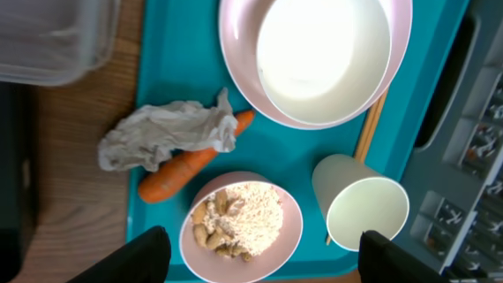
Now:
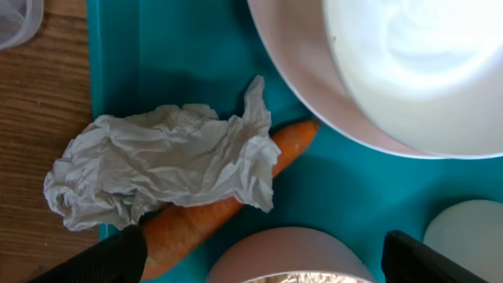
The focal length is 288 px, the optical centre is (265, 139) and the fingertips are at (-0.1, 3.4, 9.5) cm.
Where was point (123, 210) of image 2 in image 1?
[148, 160]
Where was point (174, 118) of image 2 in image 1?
[184, 107]
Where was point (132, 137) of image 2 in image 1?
[162, 116]
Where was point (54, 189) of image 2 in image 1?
[111, 147]
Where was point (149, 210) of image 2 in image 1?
[163, 160]
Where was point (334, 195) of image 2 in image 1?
[264, 153]
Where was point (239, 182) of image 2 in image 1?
[219, 137]
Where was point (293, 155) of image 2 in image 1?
[242, 127]
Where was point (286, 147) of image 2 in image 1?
[239, 123]
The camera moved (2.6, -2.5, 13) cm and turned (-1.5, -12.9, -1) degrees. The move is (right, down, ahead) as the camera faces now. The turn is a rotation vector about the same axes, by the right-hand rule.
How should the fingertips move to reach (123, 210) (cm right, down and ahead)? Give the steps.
Match in image 1: (148, 160)
Lens distortion: small
Without the rotation = (148, 160) rotated by (1.5, 12.9, 1) degrees = (218, 150)
Parallax in x = 218 - 123 = 95 px
Pixels from centre = 218 - 265 = -47 px
Depth = (focal length * move right - pixels from centre * move ahead) / parallax = (288 * 2.6 - (-47) * 13) / 95 = (748.8 - (-611)) / 95 = 1359.8 / 95 = 14.3 cm
Right of the camera = (x - centre x) * depth / focal length = (123 - 265) * 14.3 / 288 = -7.1 cm
Down from the camera = (y - centre y) * depth / focal length = (210 - 139) * 14.3 / 288 = 3.5 cm
Offset = (right, down, depth) - fingertips = (-7.1, 3.5, 14.3) - (-0.1, 3.4, 9.5) = (-7.0, 0.1, 4.8) cm
If I closed now, would that point be between the fingertips? no
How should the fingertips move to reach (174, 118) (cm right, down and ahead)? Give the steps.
Match in image 1: (184, 107)
Lens distortion: small
Without the rotation = (184, 107) rotated by (1.5, 12.9, 1) degrees = (251, 100)
Parallax in x = 251 - 174 = 77 px
Pixels from centre = 251 - 265 = -14 px
Depth = (focal length * move right - pixels from centre * move ahead) / parallax = (288 * 2.6 - (-14) * 13) / 77 = (748.8 - (-182)) / 77 = 930.8 / 77 = 12.1 cm
Right of the camera = (x - centre x) * depth / focal length = (174 - 265) * 12.1 / 288 = -3.8 cm
Down from the camera = (y - centre y) * depth / focal length = (118 - 139) * 12.1 / 288 = -0.9 cm
Offset = (right, down, depth) - fingertips = (-3.8, -0.9, 12.1) - (-0.1, 3.4, 9.5) = (-3.7, -4.3, 2.6) cm
If I closed now, would that point be between the fingertips? no
